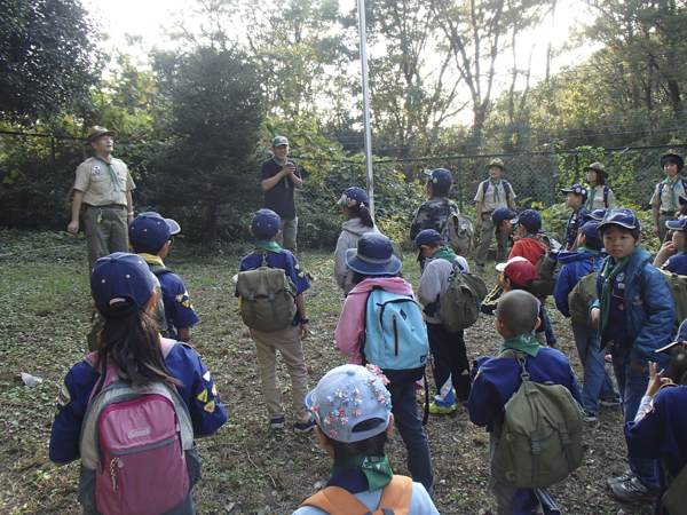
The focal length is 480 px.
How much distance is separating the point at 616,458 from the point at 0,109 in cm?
1070

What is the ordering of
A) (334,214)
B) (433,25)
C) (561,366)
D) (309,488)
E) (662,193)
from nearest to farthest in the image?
(561,366) < (309,488) < (662,193) < (334,214) < (433,25)

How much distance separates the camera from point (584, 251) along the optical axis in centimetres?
382

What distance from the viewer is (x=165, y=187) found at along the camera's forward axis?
30.1 feet

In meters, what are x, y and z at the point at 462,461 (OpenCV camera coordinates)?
(0.81, 1.40, 3.27)

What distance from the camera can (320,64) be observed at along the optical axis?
26094 mm

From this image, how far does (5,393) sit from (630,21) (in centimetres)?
2570

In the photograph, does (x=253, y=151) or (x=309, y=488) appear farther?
(x=253, y=151)

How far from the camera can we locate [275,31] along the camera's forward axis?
2836 centimetres

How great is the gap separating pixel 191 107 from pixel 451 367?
747cm

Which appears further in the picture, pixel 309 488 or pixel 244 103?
pixel 244 103

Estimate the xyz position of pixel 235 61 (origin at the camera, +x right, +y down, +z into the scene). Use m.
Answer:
(-2.10, -3.81, 9.24)

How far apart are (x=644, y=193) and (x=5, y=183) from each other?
15.4m

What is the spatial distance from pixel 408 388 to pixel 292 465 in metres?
1.13

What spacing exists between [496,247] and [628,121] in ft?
44.6

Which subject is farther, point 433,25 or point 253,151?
point 433,25

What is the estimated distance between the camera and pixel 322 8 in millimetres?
26359

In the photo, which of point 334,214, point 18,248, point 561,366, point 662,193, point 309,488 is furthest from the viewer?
point 334,214

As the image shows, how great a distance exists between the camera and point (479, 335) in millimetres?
5492

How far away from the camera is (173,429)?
1.71 metres

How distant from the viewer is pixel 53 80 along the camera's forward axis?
29.3 ft

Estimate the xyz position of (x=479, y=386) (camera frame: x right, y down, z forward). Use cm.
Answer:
(64, 60, 224)

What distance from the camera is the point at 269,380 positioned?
3623 millimetres
